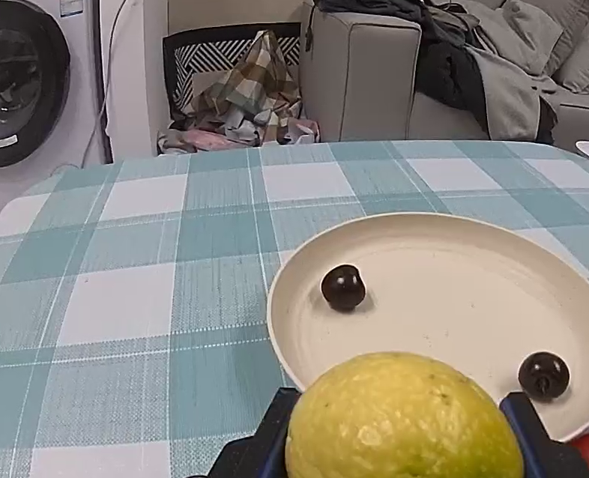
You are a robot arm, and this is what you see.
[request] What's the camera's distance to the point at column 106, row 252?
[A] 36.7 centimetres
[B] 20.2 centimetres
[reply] A
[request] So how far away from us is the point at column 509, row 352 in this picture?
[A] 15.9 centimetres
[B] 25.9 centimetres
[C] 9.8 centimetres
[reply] B
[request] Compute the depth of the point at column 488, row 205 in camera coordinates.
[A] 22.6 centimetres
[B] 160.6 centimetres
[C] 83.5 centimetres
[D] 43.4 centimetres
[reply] D
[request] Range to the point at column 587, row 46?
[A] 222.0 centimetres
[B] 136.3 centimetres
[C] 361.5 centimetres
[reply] B
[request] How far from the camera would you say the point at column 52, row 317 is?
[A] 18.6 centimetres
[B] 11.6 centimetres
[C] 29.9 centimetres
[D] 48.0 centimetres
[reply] C
